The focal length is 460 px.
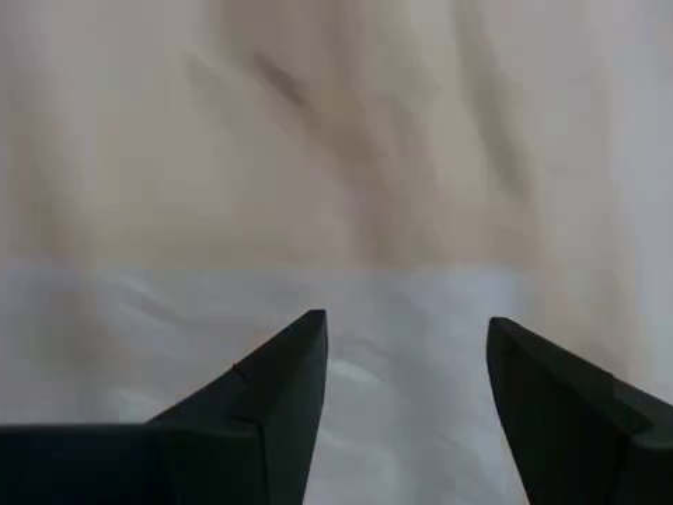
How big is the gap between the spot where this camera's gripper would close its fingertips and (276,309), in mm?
63

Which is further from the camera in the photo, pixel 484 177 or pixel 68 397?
pixel 484 177

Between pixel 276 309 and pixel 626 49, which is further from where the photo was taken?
pixel 626 49

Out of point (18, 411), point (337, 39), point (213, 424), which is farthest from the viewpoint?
point (337, 39)

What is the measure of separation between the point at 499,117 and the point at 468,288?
7.2cm

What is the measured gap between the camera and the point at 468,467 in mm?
179

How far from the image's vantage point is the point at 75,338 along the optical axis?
0.462ft

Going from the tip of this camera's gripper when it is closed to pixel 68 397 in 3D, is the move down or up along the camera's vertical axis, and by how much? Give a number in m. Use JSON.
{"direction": "down", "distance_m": 0.024}

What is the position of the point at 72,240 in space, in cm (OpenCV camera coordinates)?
(-7.8, -0.4, 14.1)

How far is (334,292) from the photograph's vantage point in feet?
0.538

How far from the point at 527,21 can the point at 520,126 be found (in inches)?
1.80

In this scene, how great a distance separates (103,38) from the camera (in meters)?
0.143

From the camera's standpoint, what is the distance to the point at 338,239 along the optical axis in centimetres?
16.5

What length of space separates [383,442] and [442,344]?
4.3 cm

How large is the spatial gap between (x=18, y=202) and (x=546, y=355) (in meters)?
0.145

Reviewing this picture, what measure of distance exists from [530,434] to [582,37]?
19.2 cm

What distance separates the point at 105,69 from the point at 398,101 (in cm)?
9.8

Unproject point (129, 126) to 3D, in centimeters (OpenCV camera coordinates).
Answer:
(-6.4, -3.9, 14.5)

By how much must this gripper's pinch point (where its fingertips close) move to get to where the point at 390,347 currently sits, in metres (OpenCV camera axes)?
(0.002, 0.017, 0.062)

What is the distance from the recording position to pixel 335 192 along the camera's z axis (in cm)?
16.4

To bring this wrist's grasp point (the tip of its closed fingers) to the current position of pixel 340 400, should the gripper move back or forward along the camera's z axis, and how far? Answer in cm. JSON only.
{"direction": "forward", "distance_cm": 5.6}

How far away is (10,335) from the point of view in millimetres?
136

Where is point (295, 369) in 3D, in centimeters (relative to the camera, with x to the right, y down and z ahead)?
(-0.7, 1.9, 7.5)

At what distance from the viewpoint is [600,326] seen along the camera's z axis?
20.1 cm

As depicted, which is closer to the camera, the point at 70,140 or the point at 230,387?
the point at 230,387

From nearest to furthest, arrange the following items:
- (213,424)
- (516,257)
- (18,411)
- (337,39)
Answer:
(213,424) → (18,411) → (337,39) → (516,257)

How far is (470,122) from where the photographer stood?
0.180 metres
